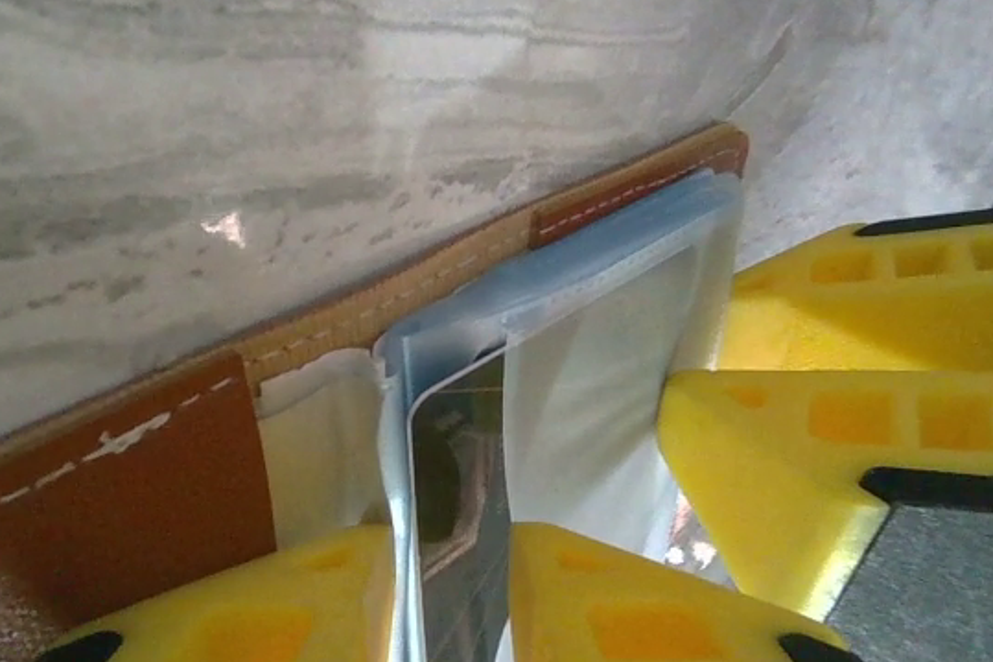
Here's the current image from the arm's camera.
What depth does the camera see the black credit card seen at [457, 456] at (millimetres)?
~88 mm

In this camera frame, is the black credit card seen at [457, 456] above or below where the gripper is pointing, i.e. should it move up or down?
Up

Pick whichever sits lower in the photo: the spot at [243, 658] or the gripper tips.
The spot at [243, 658]

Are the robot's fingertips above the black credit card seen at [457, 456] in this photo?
No

